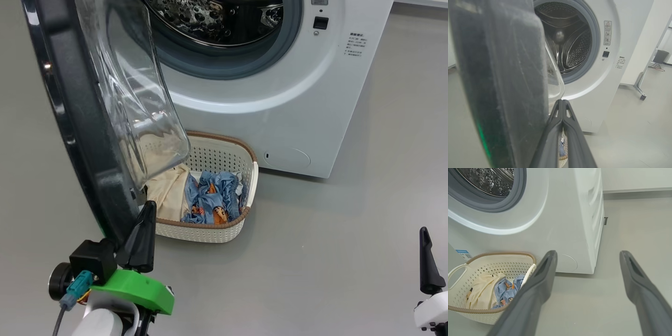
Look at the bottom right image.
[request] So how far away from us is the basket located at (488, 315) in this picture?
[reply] 481 millimeters
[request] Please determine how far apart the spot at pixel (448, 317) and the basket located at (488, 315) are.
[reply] 269 millimeters
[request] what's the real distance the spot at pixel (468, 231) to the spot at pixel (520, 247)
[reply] 195 millimeters
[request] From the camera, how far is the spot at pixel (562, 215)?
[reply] 442 millimeters
